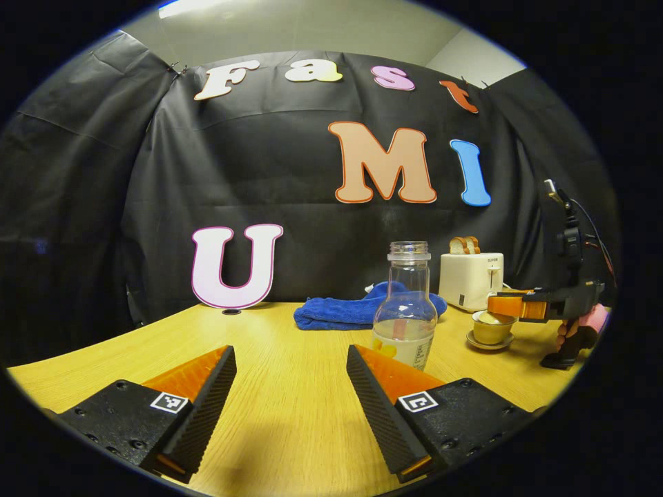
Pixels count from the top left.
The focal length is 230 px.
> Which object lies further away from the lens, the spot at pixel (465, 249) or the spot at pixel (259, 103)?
The spot at pixel (259, 103)
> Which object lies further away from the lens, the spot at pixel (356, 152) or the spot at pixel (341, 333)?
The spot at pixel (356, 152)
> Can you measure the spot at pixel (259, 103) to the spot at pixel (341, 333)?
892 mm
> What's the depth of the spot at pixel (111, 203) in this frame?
479 mm
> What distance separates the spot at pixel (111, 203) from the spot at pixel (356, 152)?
895 mm
